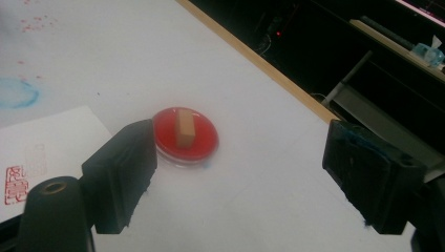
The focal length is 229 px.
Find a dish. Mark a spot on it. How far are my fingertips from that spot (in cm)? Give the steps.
Where the fingertips would meet: pixel (240, 139), depth ≈ 11.2 cm
Dish: pixel (202, 144), depth ≈ 25.1 cm
Forward = object depth - fingertip depth = 25.1 - 11.2 = 13.9 cm
Right of the fingertips ≈ -3.1 cm
Down from the fingertips ≈ 1.4 cm
Straight-line distance = √(forward² + right² + down²) = √(13.9² + (-3.1)² + 1.4²) = 14.3 cm
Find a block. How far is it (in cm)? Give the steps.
Location: (183, 128)
Edge pixels: (183, 108), (186, 147)
Size in the image = √((186 - 183)² + (147 - 108)²) = 39 px
Physical size ≈ 4.1 cm
Distance from the camera = focal length × physical size / size in the image = 229 × 4.1 / 39 = 24.1 cm
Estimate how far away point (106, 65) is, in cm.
30.2
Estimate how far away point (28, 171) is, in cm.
18.0
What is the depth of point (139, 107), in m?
0.272
